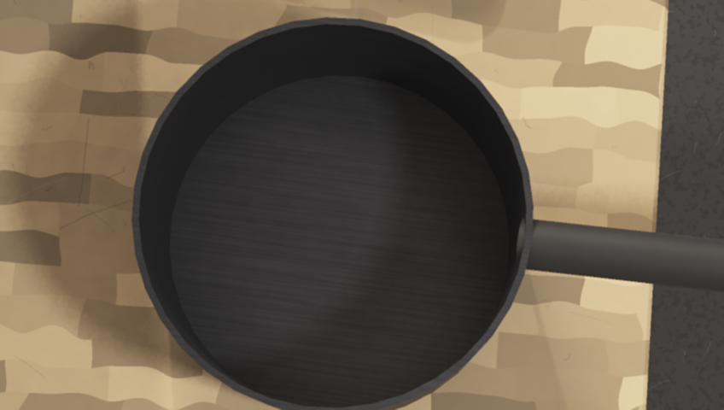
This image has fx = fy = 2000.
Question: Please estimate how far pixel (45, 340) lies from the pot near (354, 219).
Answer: 0.155 meters

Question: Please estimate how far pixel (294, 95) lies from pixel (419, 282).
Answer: 0.107 meters

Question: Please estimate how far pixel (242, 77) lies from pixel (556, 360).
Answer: 0.196 meters

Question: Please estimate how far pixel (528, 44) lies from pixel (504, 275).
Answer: 0.112 meters

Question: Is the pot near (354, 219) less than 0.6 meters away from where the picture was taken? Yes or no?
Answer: no

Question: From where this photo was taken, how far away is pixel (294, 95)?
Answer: 0.944 meters

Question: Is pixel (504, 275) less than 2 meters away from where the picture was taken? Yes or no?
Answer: yes

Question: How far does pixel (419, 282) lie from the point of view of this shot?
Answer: 0.929 meters

